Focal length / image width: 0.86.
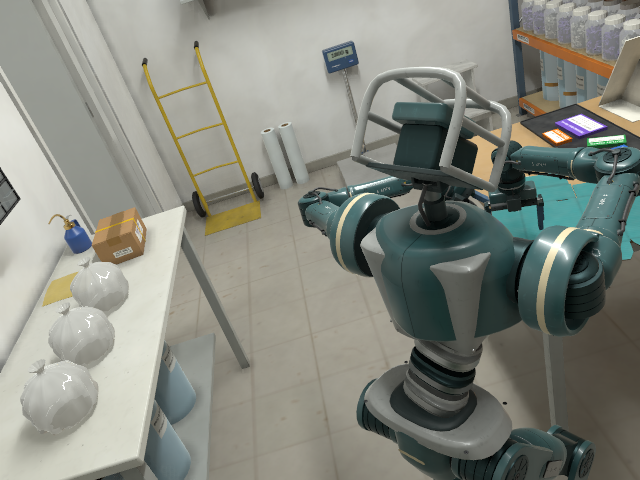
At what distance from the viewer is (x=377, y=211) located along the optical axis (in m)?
1.16

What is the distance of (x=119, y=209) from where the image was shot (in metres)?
3.50

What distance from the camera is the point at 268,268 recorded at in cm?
323.2

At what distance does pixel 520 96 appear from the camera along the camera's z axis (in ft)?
12.81

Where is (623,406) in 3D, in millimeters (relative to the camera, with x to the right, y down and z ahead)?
(1033, 567, 1877)

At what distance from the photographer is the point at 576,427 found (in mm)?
1861

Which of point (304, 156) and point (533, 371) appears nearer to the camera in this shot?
point (533, 371)

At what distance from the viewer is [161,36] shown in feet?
11.75

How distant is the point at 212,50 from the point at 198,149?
70.6cm

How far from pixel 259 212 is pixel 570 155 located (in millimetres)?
2868

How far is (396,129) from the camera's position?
99.9 cm

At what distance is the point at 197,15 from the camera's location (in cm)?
354.8

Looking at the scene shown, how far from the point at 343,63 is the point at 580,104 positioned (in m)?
1.96

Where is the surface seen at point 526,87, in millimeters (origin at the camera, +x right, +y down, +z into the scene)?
(1529, -1129, 4082)

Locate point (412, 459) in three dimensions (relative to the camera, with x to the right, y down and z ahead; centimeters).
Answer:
(18.5, 43.9, 110.2)

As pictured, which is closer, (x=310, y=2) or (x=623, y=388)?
(x=623, y=388)

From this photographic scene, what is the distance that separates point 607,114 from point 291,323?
64.95 inches

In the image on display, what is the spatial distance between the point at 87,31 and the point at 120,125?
1.877 feet

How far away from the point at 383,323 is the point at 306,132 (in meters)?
1.92

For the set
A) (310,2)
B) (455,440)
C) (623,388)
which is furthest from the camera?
(310,2)

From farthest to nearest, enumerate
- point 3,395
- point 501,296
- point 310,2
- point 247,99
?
point 247,99, point 310,2, point 3,395, point 501,296

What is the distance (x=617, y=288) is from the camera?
2332 mm
